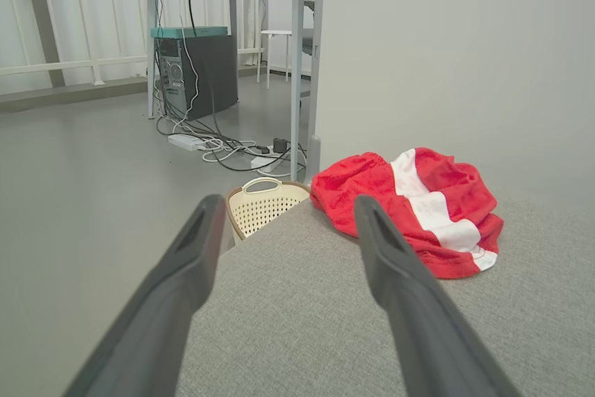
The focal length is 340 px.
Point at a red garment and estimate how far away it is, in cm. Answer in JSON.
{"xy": [447, 227], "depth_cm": 32.9}
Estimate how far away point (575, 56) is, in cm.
62.7
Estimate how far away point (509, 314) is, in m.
0.269
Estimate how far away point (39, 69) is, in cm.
226.0
